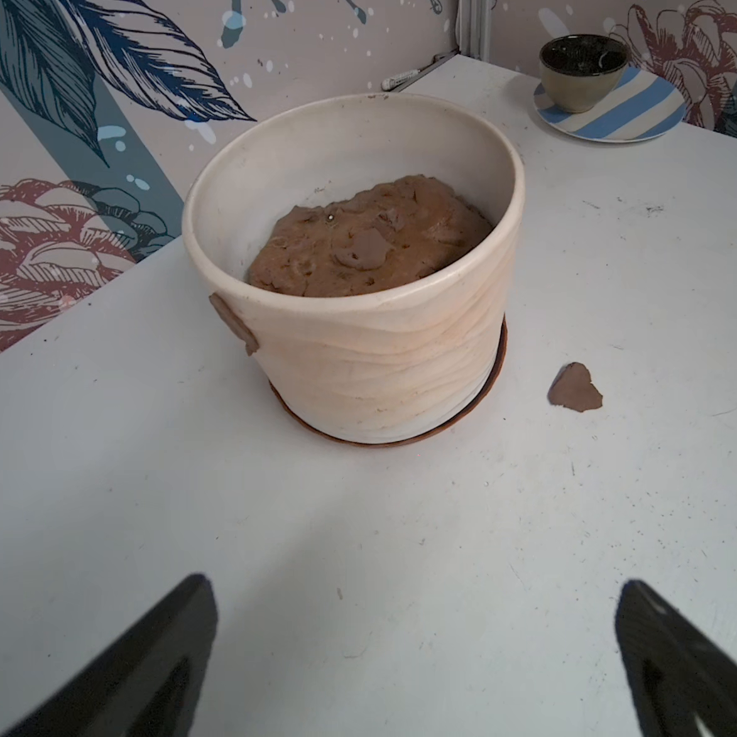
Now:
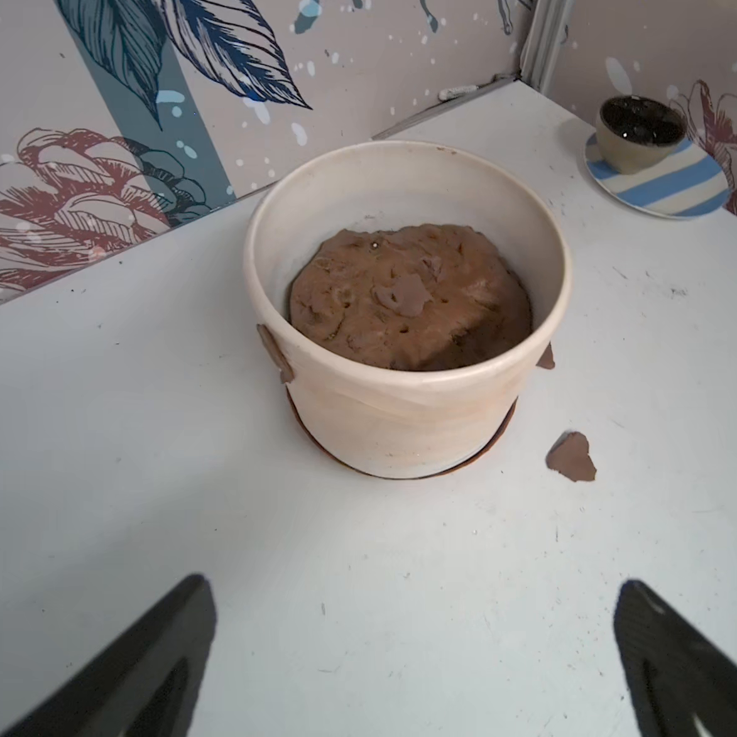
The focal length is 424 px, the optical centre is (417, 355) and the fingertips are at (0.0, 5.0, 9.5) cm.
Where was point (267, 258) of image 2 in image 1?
[213, 239]
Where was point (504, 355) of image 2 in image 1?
[465, 259]
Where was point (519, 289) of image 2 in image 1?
[481, 220]
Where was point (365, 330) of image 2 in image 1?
[329, 291]
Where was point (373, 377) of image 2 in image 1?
[330, 309]
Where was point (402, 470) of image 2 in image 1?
[397, 428]
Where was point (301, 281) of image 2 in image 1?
[259, 262]
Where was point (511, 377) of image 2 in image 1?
[479, 285]
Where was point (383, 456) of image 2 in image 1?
[372, 414]
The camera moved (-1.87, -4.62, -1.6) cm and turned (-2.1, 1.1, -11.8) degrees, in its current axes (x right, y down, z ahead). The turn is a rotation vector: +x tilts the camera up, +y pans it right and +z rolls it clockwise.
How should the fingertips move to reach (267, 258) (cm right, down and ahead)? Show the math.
In image 1: (213, 239)
Lens distortion: small
Corrected for the turn = (213, 239) rotated by (2.1, -1.1, 11.8) degrees = (231, 180)
Parallax in y = 180 − 258 = -78 px
Pixels from centre = 180 − 355 = -175 px
Depth = (focal length × move down − pixels from centre × move ahead) ÷ parallax = (424 × (-4.62) − (-175) × (-1.6)) ÷ (-78) = (-1958.88 − 280) ÷ (-78) = -2238.88 ÷ (-78) = 28.7 cm
Right of the camera ≈ -10.2 cm
Down from the camera ≈ -6.2 cm
Offset = (right, down, depth) − fingertips = (-10.2, -6.2, 28.7) − (0.0, 5.0, 9.5) = (-10.2, -11.2, 19.2) cm
Would closing now pinch that exact spot? no
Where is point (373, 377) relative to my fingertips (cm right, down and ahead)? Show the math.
In image 1: (330, 309)
Lens distortion: small
Corrected for the turn = (330, 309) rotated by (2.1, -1.1, 11.8) degrees = (334, 275)
Parallax in y = 275 − 377 = -102 px
Pixels from centre = 275 − 355 = -80 px
Depth = (focal length × move down − pixels from centre × move ahead) ÷ parallax = (424 × (-4.62) − (-80) × (-1.6)) ÷ (-102) = (-1958.88 − 128) ÷ (-102) = -2086.88 ÷ (-102) = 20.5 cm
Right of the camera = (x − centre x) × depth ÷ focal length = (373 − 417) × 20.5 ÷ 424 = -2.1 cm
Down from the camera = (y − centre y) × depth ÷ focal length = (377 − 355) × 20.5 ÷ 424 = 1.1 cm
Offset = (right, down, depth) − fingertips = (-2.1, 1.1, 20.5) − (0.0, 5.0, 9.5) = (-2.1, -3.9, 11.0) cm
Would closing now pinch that exact spot? no
